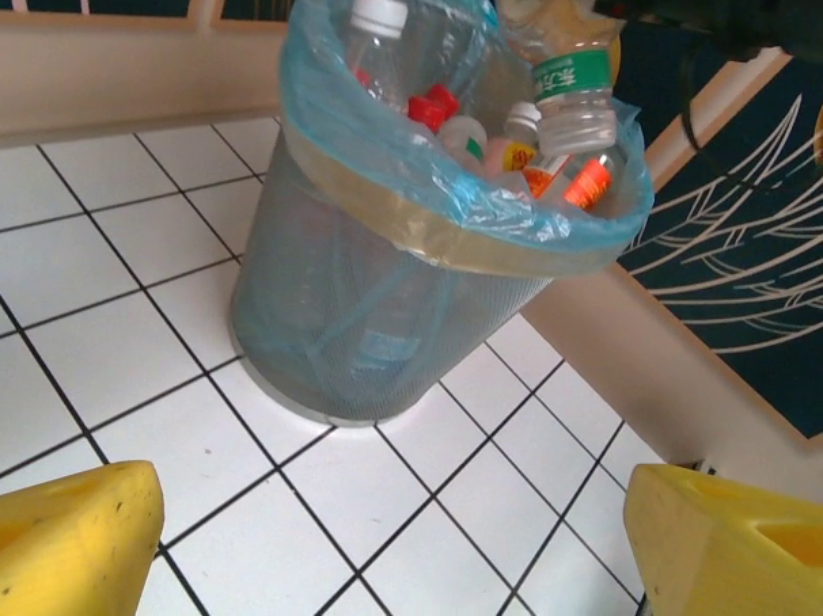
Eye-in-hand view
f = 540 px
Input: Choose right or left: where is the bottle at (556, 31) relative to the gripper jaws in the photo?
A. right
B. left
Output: A
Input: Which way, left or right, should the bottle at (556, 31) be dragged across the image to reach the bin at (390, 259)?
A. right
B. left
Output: B
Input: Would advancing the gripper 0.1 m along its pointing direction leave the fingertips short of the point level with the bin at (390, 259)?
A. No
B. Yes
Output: B
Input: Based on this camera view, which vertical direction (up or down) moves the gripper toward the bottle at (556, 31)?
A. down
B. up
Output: B
